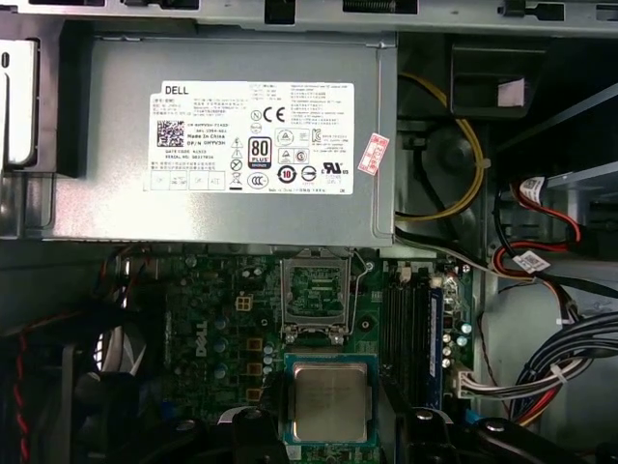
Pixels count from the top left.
[request] If this photo were rotated 90 degrees counterclockwise, would the cpu end up above or below the power supply? Return JSON.
[reply] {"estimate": "above"}
[request] Turn this picture upside down. Is the cpu then on the right or left of the power supply? Return JSON.
[reply] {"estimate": "left"}
[request] To drag a selection box from the center of the cpu to the center of the open socket in top-origin pixel coordinates, would the y displacement be positive or negative? Return JSON.
[reply] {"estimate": "negative"}
